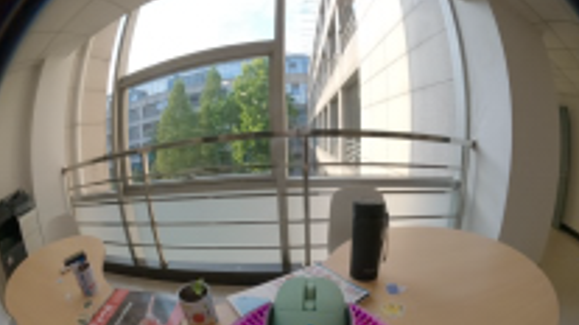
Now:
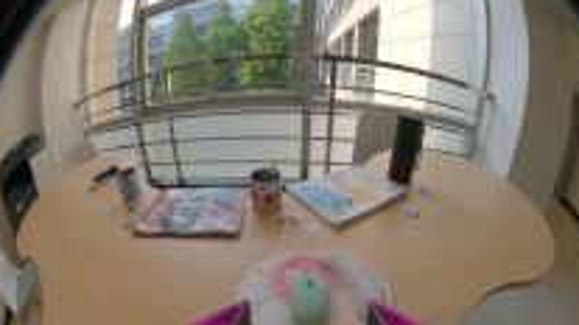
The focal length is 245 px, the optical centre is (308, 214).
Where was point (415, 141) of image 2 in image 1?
[379, 228]
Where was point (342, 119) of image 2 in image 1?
[318, 198]
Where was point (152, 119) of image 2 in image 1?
[133, 198]
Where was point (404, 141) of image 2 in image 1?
[363, 233]
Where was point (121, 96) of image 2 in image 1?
[104, 171]
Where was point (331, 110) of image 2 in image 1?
[306, 191]
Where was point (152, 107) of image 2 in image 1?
[133, 186]
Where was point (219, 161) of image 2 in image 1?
[198, 246]
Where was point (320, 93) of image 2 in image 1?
[294, 173]
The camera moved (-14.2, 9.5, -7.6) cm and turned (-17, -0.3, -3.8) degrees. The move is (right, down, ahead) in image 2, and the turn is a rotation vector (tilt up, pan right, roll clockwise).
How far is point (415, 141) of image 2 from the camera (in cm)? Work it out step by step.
In image 1: (379, 228)
Lens distortion: too large to triangulate
Depth ≈ 64.6 cm
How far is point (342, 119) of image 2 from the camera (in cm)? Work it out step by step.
In image 1: (318, 198)
Lens distortion: too large to triangulate
Depth ≈ 174.5 cm
